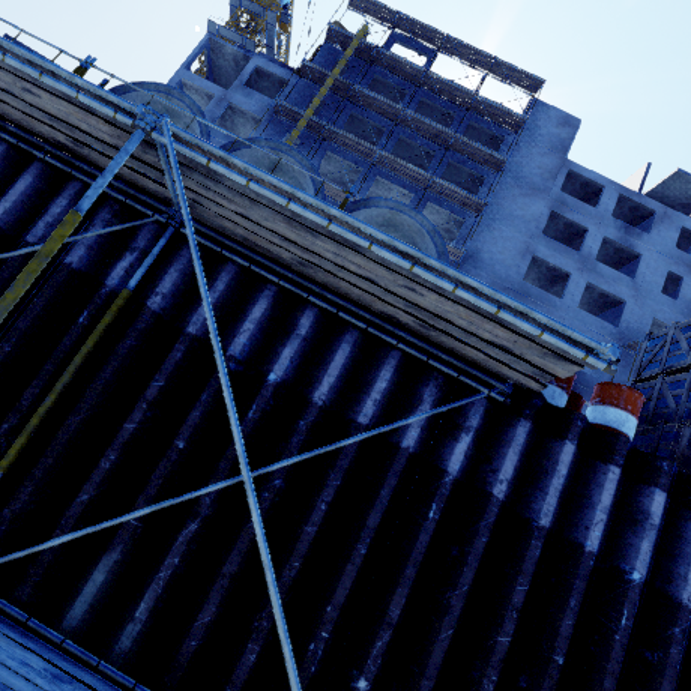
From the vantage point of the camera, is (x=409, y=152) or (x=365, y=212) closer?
(x=365, y=212)

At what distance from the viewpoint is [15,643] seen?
3534 millimetres

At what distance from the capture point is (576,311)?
3388 cm

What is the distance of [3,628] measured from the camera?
11.8 ft

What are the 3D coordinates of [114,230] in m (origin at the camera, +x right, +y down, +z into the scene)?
(-2.51, -1.25, 4.94)

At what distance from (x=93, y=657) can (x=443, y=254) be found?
5554mm

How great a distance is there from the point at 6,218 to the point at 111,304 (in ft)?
5.08

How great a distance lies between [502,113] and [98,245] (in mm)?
37422

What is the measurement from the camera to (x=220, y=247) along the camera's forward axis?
5.01 m

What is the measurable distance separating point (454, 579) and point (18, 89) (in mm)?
6238

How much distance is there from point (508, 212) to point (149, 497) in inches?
1383

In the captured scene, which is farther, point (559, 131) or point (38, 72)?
point (559, 131)

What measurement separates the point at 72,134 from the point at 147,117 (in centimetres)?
159

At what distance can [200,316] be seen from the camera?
16.1ft

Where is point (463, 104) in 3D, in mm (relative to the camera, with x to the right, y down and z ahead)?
(8582, -17992, 36543)

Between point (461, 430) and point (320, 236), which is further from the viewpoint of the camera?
point (461, 430)

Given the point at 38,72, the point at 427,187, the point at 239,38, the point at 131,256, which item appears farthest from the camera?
the point at 239,38

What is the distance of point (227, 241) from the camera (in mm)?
5036

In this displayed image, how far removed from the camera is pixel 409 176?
3370 centimetres

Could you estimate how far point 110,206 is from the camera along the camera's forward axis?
5.04m

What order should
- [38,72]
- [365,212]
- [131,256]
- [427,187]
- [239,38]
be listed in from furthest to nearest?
[239,38], [427,187], [365,212], [131,256], [38,72]

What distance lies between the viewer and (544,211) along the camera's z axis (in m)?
35.7

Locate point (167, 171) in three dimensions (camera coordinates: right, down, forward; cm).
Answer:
(-165, -161, 424)
